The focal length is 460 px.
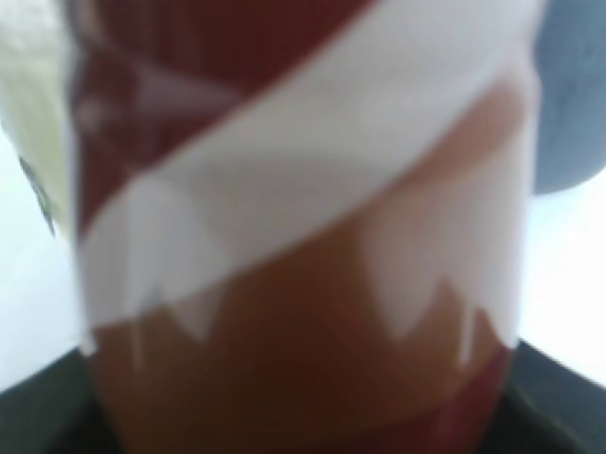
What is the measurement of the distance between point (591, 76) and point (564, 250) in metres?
0.060

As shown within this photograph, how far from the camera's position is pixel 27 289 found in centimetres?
14.0

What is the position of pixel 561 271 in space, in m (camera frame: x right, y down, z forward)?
(0.086, 0.021, 0.156)

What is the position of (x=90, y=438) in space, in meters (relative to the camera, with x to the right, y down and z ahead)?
(-0.028, 0.030, 0.061)

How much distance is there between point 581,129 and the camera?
15.1cm

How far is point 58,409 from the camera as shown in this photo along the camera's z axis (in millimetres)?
65

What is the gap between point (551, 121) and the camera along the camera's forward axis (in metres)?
0.149

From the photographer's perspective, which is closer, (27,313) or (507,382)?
(507,382)

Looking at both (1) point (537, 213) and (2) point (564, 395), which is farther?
(1) point (537, 213)

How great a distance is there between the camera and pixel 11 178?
175 millimetres

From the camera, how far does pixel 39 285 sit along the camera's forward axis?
0.142 m

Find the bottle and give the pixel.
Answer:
(303,285)

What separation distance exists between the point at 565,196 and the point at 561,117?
0.155 ft

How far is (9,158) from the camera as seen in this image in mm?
182

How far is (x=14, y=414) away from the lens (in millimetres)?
64

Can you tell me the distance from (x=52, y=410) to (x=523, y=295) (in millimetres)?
134

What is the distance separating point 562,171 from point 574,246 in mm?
27

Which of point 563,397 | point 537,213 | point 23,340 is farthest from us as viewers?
point 537,213
